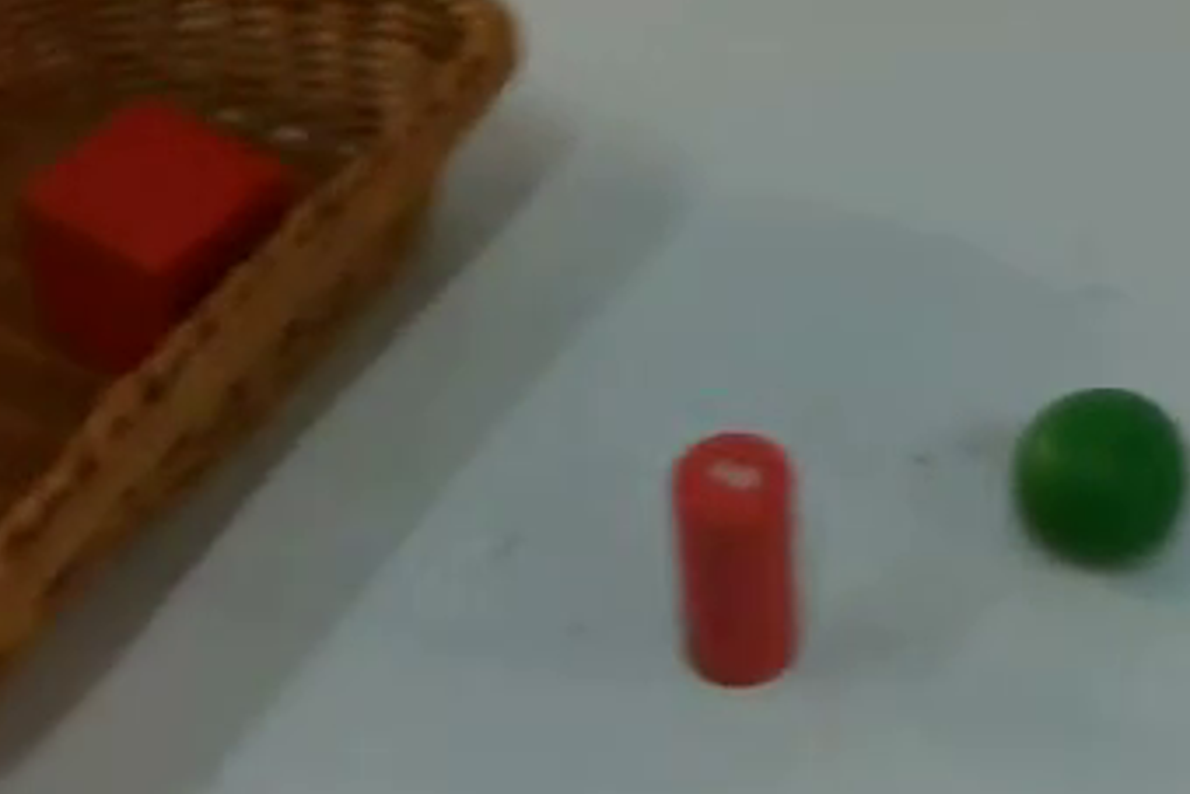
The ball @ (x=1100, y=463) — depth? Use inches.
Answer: Estimated at 20.5 inches.
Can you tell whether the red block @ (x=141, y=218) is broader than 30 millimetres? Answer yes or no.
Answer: Yes.
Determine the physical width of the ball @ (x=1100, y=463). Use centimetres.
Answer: About 4.2 centimetres.
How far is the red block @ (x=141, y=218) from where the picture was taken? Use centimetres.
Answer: That's 54.9 centimetres.
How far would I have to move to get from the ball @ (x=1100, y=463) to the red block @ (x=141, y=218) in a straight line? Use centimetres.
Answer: approx 25.2 centimetres
